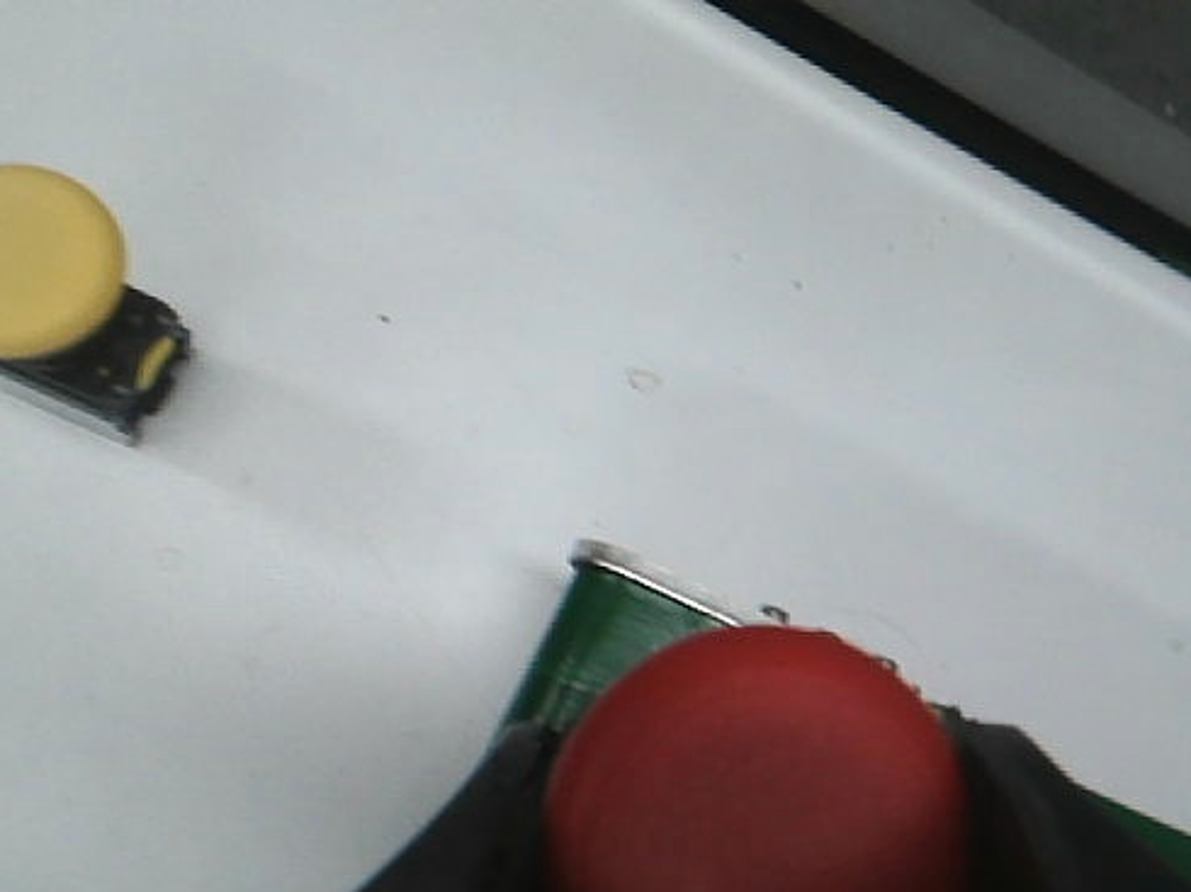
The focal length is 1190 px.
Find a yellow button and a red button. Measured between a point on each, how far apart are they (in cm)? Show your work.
Yellow button: pixel (47, 236), depth ~ 22.7 cm
Red button: pixel (759, 803), depth ~ 10.2 cm
Gap across the image ~ 15.5 cm
Depth gap = 22.7 - 10.2 = 12.5 cm
Straight-line distance = sqrt(gap across the image**2 + depth gap**2) = sqrt(15.5**2 + 12.5**2) = 19.9 cm
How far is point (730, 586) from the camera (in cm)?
32.7
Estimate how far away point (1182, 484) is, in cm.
37.4
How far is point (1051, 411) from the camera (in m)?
0.366
